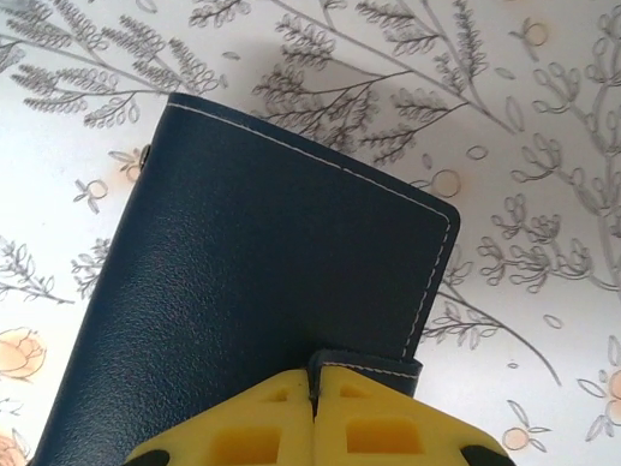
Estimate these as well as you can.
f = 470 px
**Between the spot at x=398, y=396 and the spot at x=538, y=323, which is nearer the lens?**
The spot at x=398, y=396 sits closer.

**Please report the distance between the lens and the spot at x=199, y=344.**
I'd estimate 9.3 cm.

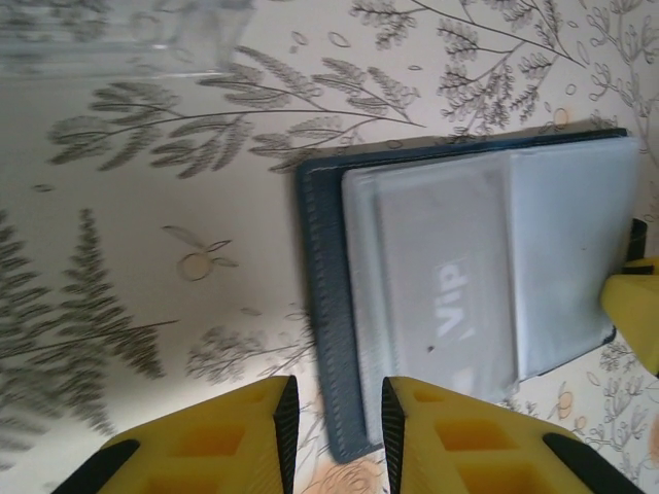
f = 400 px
**Between the spot at x=628, y=115 and the spot at x=8, y=133, which is nearer the lens?**
The spot at x=8, y=133 sits closer.

**Please report the distance between the lens and the spot at x=63, y=151.**
I'd estimate 9.7 cm.

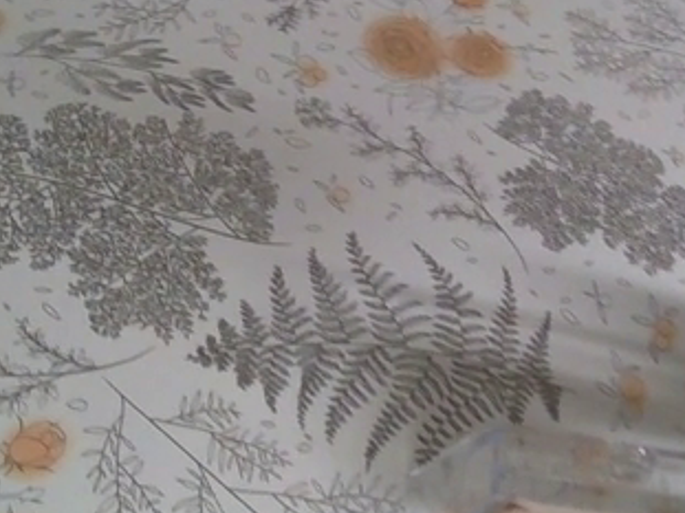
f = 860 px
**Please report the distance between the lens and the spot at x=683, y=318.**
I'd estimate 40.0 cm.

